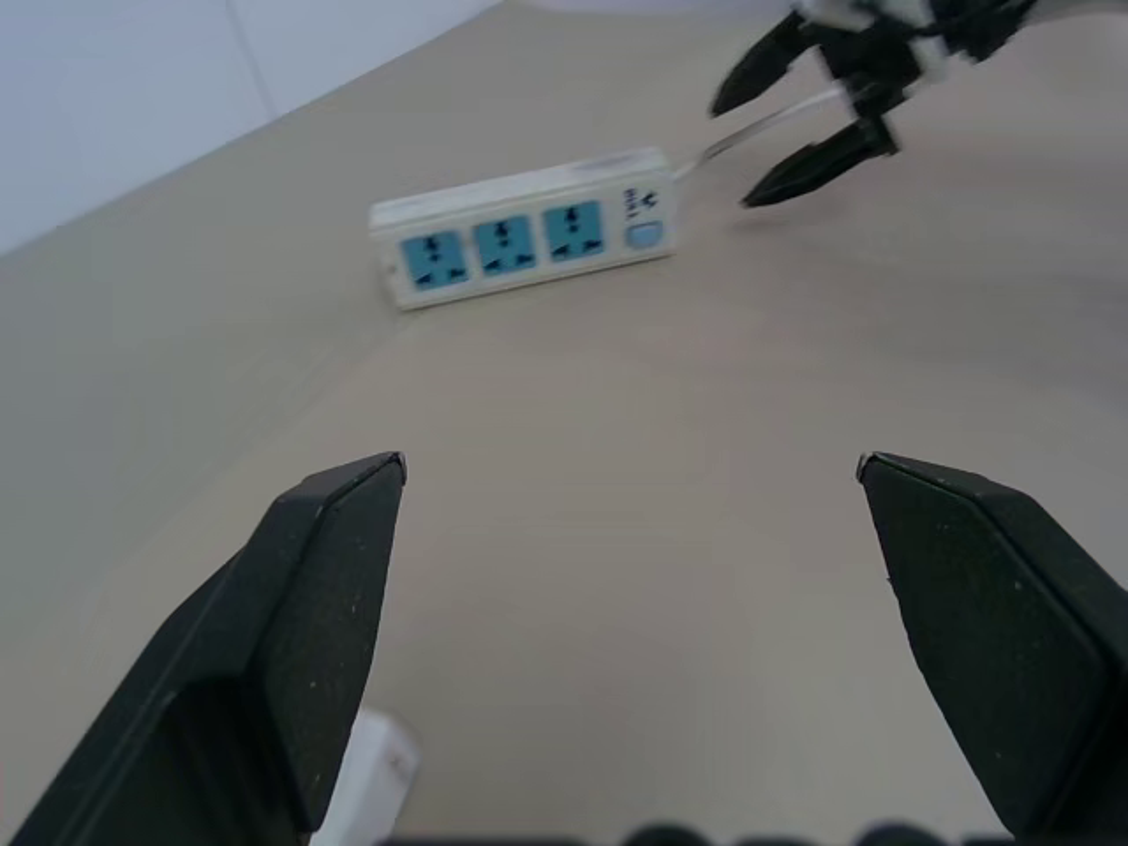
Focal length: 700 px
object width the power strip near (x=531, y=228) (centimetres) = 6.2
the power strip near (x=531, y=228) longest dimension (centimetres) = 17.1
